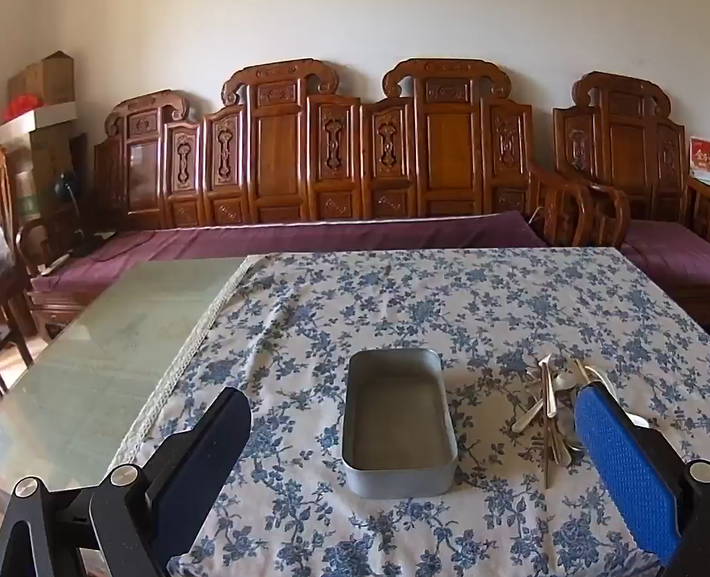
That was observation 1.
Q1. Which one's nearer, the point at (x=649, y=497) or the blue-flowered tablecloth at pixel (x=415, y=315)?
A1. The point at (x=649, y=497)

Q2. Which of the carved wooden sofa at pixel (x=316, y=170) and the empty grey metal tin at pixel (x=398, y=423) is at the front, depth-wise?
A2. The empty grey metal tin

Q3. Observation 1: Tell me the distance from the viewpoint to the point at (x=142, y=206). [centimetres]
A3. 174.7 centimeters

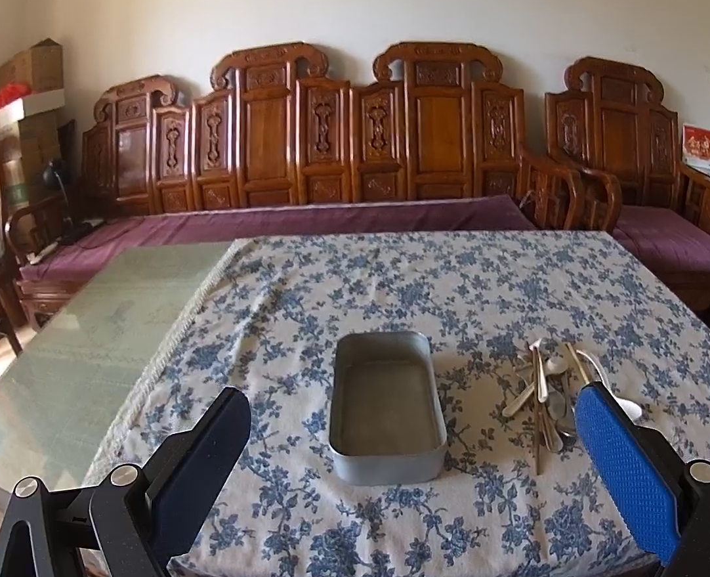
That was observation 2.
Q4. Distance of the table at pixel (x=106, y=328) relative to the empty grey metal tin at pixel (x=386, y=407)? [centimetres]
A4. 57.8 centimeters

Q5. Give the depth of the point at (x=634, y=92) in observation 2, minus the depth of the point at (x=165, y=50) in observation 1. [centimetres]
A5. -21.6 centimeters

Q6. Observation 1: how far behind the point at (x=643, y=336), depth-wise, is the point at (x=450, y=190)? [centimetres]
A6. 96.7 centimeters

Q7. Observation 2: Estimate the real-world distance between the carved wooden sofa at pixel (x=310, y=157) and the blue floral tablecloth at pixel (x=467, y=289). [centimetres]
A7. 106.9 centimeters

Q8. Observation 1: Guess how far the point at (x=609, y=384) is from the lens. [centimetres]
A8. 49.9 centimeters

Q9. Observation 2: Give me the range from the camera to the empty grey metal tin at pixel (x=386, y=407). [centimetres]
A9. 49.7 centimeters

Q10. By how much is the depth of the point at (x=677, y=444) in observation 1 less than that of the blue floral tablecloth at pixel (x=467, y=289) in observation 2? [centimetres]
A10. 36.1 centimeters

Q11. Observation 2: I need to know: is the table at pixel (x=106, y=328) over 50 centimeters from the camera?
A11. Yep

